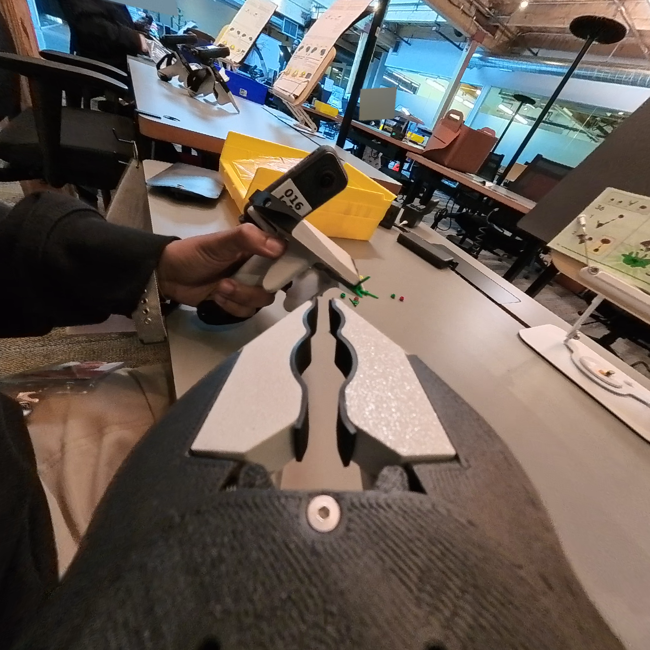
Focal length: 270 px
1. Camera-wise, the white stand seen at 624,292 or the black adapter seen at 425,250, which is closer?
white stand
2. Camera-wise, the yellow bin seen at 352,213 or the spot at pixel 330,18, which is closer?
yellow bin seen at 352,213
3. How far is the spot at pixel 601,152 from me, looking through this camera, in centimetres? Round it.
41
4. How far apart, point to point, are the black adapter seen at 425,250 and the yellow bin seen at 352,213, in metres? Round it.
0.20
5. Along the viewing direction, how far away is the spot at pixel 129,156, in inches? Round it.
32
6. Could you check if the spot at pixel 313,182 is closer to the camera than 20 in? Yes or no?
Yes
